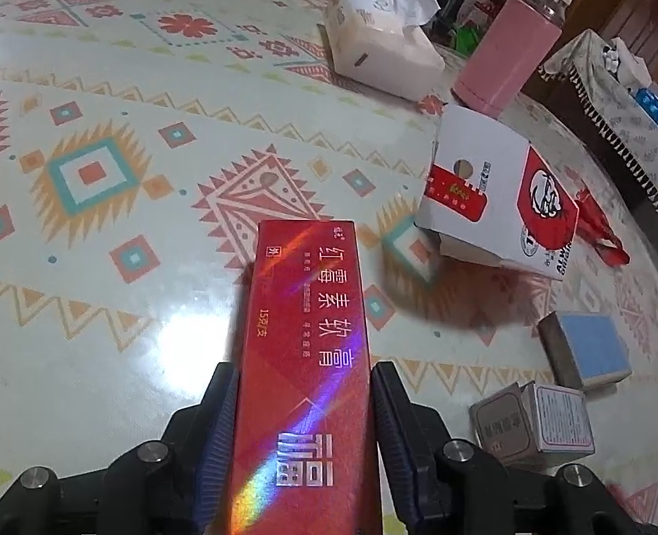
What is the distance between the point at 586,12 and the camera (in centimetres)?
189.0

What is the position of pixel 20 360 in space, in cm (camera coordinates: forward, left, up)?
(11.5, 11.3, -3.5)

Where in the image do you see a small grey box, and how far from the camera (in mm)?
(537,423), 151 mm

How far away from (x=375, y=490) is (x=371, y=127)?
0.266m

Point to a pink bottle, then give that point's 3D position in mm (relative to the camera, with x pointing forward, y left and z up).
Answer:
[514,51], at (361, -203, 230)

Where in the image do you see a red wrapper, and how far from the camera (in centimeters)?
[600, 231], 36.6 centimeters

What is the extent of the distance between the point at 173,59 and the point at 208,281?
7.73 inches

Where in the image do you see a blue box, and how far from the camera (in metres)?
(590, 347), 0.228 metres

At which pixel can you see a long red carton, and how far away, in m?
[308, 390], 0.114 m

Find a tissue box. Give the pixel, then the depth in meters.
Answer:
(381,39), 0.305 meters

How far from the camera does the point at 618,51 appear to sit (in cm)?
126.1

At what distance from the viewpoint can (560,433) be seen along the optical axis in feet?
0.502

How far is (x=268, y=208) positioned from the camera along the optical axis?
208 mm

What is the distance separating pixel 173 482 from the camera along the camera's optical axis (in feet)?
0.232

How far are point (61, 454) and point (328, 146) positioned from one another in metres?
0.232

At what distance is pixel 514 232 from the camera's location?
196 millimetres

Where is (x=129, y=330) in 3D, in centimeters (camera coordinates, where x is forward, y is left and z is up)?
(14.3, 7.7, -2.4)

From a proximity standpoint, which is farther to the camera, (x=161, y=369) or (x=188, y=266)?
(x=188, y=266)

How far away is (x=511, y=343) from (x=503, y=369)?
0.022m

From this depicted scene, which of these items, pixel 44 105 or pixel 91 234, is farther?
pixel 44 105

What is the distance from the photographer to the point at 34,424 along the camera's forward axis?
106mm

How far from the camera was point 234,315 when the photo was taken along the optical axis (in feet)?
0.544
